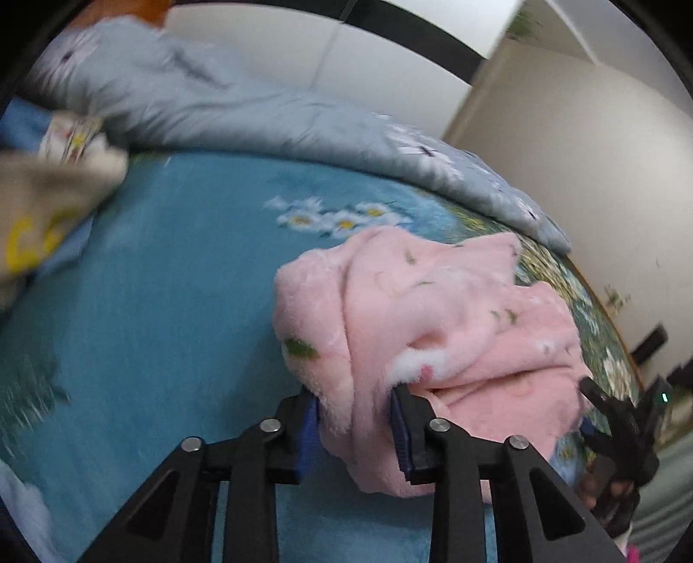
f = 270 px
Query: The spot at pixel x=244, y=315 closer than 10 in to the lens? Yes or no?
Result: Yes
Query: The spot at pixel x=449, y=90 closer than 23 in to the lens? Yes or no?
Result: No
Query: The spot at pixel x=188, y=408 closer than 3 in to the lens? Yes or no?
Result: No
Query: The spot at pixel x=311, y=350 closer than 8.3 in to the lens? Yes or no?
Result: Yes
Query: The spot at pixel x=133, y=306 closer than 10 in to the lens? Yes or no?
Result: Yes
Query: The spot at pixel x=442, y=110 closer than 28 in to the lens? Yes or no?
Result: No
